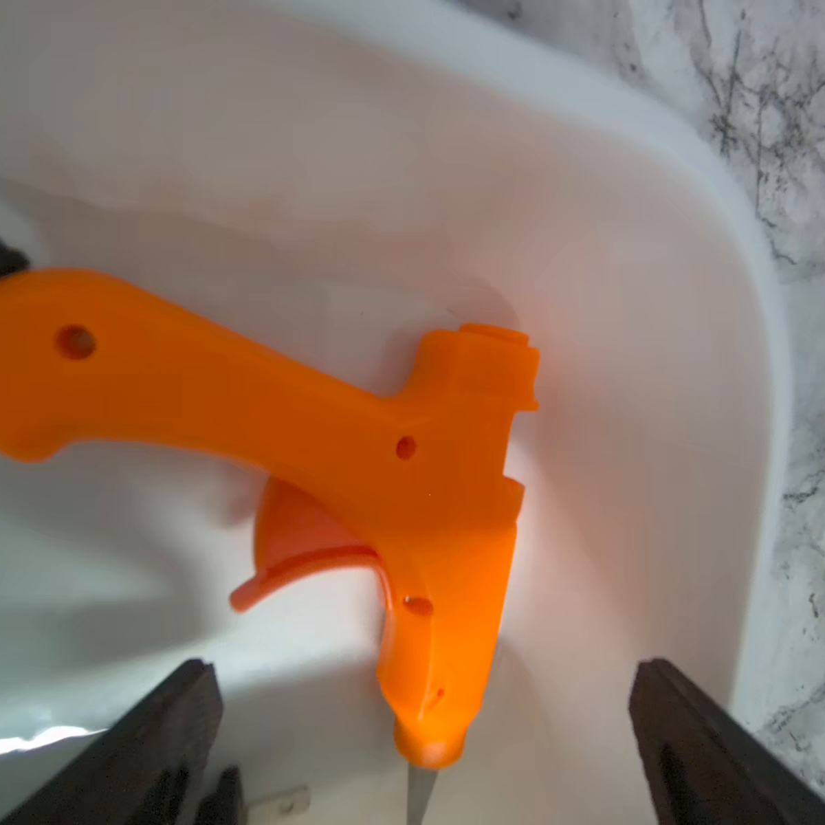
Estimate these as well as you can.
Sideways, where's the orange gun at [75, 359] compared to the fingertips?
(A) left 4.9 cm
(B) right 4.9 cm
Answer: A
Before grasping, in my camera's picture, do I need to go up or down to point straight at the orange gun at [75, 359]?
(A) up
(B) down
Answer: A
